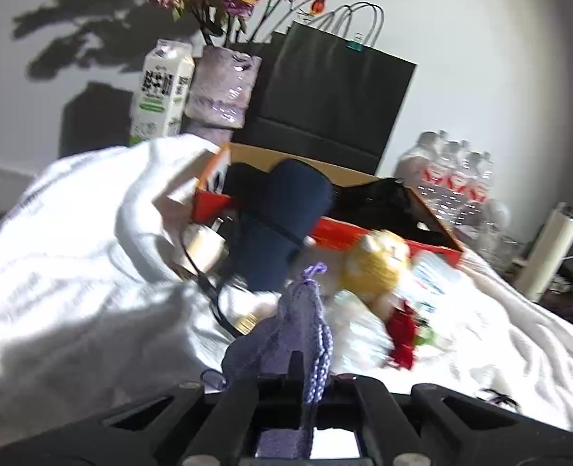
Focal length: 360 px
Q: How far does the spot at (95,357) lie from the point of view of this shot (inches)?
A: Approximately 8.2 inches.
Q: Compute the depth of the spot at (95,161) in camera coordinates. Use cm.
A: Roughly 39.7 centimeters from the viewpoint.
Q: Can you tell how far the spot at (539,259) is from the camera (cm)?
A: Somewhere near 57.0 centimeters.
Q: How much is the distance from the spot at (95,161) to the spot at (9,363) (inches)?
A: The distance is about 11.2 inches.
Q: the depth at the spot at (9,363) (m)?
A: Depth: 0.178 meters.
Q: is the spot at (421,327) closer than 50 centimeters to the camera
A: Yes.
